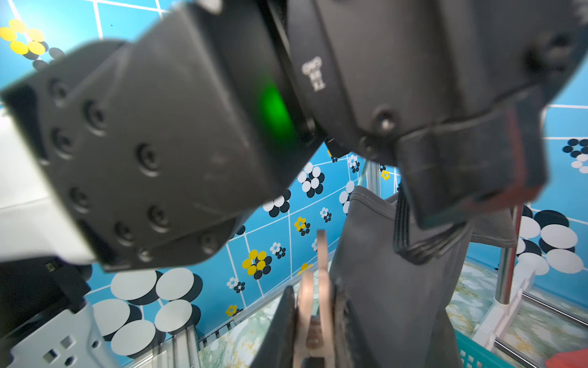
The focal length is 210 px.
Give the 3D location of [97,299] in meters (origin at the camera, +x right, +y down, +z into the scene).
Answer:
(-0.447, 0.237, 0.439)

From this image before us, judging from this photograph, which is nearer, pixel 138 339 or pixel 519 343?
pixel 519 343

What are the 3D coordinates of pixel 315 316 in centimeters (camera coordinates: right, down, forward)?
(0.4, 4.8, 7.8)

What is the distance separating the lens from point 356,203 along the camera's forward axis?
161mm

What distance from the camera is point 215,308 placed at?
58.9 cm

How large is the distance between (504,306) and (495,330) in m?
0.060

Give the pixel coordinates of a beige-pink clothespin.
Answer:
[320,270]

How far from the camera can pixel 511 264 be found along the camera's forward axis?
1.306 ft

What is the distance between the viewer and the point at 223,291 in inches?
23.48

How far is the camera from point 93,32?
38.4cm

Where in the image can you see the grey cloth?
[398, 286]

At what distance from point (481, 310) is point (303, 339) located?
24.69 inches

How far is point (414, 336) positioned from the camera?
0.155 m

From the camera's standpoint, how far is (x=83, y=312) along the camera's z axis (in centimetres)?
20.5

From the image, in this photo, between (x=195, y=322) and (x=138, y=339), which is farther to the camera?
(x=195, y=322)

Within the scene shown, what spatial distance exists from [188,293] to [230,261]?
0.120 meters

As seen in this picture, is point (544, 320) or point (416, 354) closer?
point (416, 354)

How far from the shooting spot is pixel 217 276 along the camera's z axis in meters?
0.577

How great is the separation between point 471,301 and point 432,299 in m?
0.506
